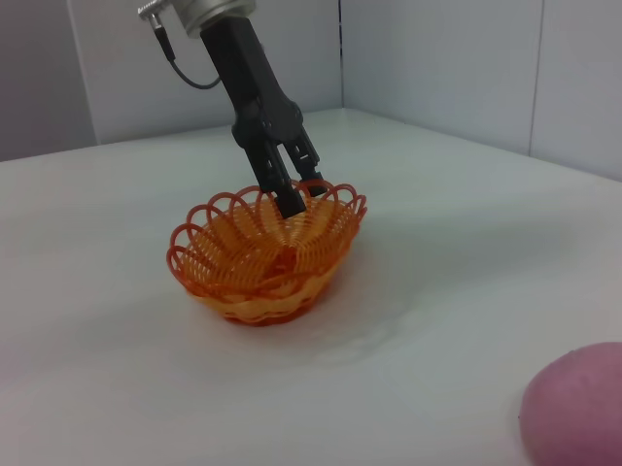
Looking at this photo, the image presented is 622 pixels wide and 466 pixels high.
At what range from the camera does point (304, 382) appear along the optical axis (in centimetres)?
30.2

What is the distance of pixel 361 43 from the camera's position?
901 millimetres

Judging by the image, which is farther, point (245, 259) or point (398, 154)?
point (398, 154)

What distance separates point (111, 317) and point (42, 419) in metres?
0.10

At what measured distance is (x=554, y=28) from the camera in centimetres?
58.9

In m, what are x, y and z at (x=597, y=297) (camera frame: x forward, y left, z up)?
(0.366, -0.172, -0.039)

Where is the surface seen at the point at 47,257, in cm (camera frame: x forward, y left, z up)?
(46.9, 21.4, -1.9)

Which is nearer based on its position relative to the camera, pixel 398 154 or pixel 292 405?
pixel 292 405

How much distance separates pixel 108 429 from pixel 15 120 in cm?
86.0

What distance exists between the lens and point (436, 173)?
2.023 feet

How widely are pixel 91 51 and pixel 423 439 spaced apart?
720mm

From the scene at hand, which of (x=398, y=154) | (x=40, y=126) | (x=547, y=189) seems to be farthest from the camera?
(x=40, y=126)

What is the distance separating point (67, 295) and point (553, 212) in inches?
15.15

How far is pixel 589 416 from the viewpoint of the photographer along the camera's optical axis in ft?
0.70

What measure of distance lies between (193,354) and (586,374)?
7.94 inches

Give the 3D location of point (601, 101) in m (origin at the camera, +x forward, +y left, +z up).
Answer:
(0.562, -0.268, 0.126)

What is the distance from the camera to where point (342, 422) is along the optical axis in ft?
0.90

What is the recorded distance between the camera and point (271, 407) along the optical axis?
0.29 m

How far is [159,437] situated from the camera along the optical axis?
0.892 feet

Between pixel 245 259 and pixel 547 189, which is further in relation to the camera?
pixel 547 189

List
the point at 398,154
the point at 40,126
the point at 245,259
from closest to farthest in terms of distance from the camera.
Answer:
1. the point at 245,259
2. the point at 398,154
3. the point at 40,126

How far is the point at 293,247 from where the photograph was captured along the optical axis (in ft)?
1.35

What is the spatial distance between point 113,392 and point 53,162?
0.52 m
